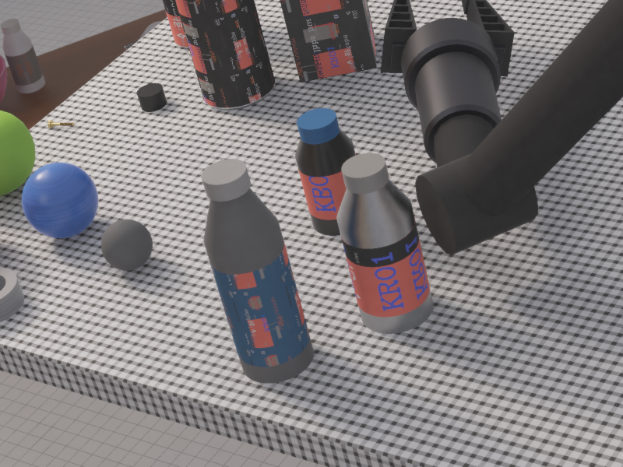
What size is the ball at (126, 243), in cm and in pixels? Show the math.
Real size ≈ 3.9 cm
Opposite edges: (126, 219), (126, 270)
Apparent size = 270 − 219 = 51 px
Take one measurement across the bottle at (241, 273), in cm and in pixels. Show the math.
Real size ≈ 5.1 cm
Opposite edges: (215, 281), (289, 260)
Apparent size = √((289 − 215)² + (281 − 260)²) = 77 px
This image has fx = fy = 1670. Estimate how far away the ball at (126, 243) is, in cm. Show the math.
Distance from the camera = focal length × real size ÷ apparent size = 1670 × 3.9 ÷ 51 = 127.7 cm
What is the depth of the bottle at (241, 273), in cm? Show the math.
Distance from the camera = focal length × real size ÷ apparent size = 1670 × 5.1 ÷ 77 = 110.6 cm
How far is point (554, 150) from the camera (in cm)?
105.6
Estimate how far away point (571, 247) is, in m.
1.20
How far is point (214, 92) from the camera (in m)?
1.46
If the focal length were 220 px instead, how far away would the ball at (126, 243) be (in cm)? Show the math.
Distance from the camera = focal length × real size ÷ apparent size = 220 × 3.9 ÷ 51 = 16.8 cm
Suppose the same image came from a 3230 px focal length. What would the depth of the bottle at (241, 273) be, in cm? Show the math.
Distance from the camera = focal length × real size ÷ apparent size = 3230 × 5.1 ÷ 77 = 213.9 cm
